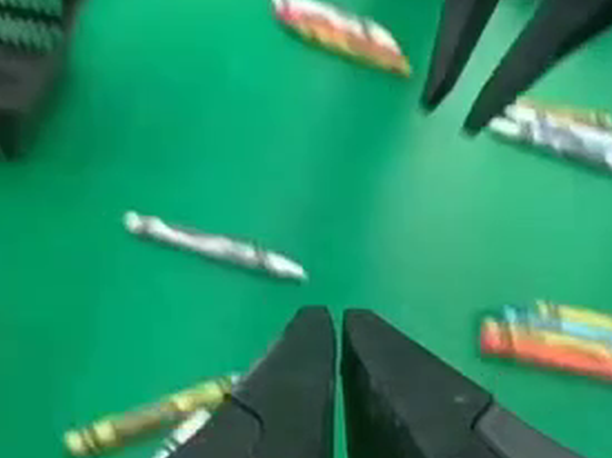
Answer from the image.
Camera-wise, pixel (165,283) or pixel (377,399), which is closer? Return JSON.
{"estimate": "pixel (377,399)"}
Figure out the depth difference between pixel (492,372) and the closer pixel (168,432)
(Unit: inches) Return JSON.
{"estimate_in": 1.9}
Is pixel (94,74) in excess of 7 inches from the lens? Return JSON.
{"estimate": true}
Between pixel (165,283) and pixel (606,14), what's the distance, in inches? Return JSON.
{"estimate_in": 8.8}
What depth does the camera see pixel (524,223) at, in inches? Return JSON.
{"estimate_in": 16.5}
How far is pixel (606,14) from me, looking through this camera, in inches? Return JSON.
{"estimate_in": 9.8}
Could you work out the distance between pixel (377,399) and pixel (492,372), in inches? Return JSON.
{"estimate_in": 11.3}
